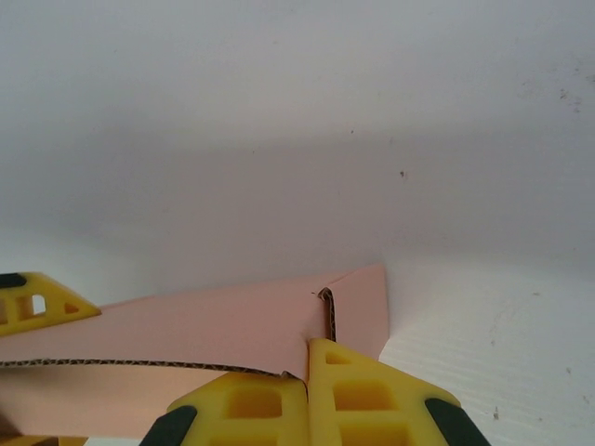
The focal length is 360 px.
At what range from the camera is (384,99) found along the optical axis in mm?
206

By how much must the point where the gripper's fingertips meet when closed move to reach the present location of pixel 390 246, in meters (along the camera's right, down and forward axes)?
(0.047, -0.023, 0.099)

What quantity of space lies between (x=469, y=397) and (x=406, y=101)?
15.3 cm

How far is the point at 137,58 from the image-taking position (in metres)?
0.292

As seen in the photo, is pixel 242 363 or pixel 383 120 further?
pixel 383 120

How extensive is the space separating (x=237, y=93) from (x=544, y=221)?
0.196 meters

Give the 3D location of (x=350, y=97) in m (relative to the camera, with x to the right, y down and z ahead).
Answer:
(0.030, -0.074, 0.215)

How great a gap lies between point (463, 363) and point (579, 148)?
114 mm

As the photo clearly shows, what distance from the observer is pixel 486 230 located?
0.176 m

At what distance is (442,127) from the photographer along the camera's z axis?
0.628 ft

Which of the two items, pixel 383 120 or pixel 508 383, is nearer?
pixel 508 383

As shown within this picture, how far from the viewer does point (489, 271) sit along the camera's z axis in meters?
0.172

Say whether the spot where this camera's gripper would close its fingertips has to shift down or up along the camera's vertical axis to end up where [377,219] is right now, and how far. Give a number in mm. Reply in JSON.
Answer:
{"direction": "up", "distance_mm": 37}

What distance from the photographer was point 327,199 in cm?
21.0

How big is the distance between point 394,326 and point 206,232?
5.14 inches

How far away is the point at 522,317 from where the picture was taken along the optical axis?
16.4cm

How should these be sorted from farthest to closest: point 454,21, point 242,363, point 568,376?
point 454,21 > point 568,376 > point 242,363

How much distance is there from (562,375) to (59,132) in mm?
391

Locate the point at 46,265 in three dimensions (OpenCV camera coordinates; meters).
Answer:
(-0.207, 0.035, 0.295)

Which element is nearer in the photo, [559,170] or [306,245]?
[559,170]

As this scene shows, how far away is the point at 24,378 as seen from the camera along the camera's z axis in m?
0.121

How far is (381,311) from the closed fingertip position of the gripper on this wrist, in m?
0.092

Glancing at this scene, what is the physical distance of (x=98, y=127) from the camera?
0.298m

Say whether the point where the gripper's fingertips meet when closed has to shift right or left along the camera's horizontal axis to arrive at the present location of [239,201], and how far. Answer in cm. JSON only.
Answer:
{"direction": "left", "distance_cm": 3.9}

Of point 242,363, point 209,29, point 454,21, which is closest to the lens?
point 242,363

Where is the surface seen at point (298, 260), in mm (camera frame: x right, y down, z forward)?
(0, 22, 211)

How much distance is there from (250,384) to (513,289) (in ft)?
0.475
